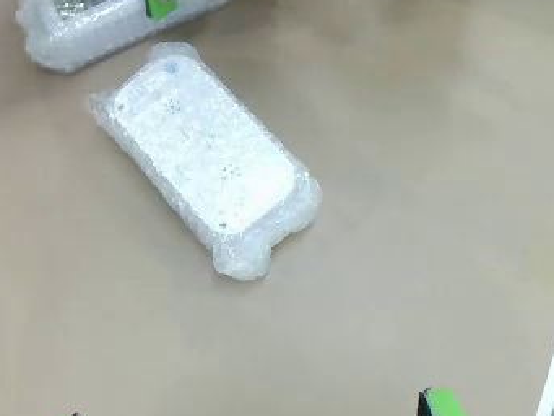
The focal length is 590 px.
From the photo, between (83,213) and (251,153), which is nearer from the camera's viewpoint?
(251,153)

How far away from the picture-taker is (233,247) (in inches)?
14.77

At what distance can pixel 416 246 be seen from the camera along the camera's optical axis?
429 millimetres

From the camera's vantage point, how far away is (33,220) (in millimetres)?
422

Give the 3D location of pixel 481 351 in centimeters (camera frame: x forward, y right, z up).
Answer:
(40.9, 15.3, -10.3)

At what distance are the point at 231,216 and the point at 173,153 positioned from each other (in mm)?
59

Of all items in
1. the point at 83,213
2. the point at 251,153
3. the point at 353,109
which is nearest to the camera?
the point at 251,153

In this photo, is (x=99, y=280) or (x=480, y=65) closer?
(x=99, y=280)

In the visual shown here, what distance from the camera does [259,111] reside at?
17.82 inches

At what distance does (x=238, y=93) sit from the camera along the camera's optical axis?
0.456m

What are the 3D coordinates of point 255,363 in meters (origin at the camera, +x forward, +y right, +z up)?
(0.401, -0.014, -0.108)

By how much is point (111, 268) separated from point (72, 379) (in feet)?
0.282

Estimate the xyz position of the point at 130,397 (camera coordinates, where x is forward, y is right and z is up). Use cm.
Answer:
(39.0, -10.2, -13.3)

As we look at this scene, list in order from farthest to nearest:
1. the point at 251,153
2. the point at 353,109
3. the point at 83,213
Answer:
1. the point at 353,109
2. the point at 83,213
3. the point at 251,153

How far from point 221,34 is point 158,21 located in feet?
0.176

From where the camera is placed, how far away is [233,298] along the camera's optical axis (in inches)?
16.25

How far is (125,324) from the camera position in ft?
1.327

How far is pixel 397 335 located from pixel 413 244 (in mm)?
68

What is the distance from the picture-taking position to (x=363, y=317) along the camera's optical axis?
1.355 feet

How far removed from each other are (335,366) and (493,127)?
230 mm

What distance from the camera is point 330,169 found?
0.442m

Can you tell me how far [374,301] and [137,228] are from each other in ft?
0.594

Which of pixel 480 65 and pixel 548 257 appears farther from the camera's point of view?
pixel 480 65
